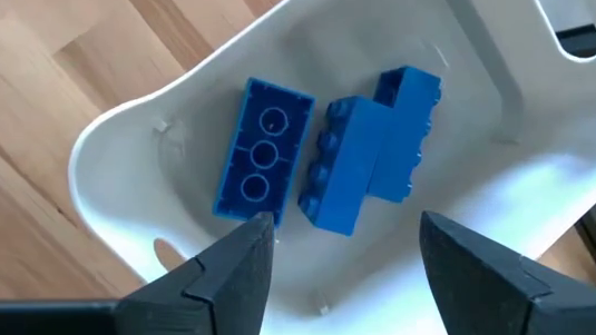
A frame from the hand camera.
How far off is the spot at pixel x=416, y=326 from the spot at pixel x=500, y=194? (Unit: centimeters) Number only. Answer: 8.2
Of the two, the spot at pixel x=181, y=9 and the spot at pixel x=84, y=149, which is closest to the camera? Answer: spot at pixel x=84, y=149
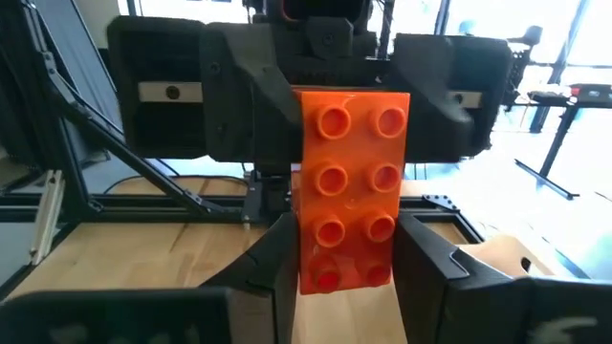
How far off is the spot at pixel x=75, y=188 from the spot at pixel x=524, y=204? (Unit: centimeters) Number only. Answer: 288.7
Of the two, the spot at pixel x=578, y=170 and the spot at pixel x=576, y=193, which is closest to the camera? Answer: spot at pixel x=576, y=193
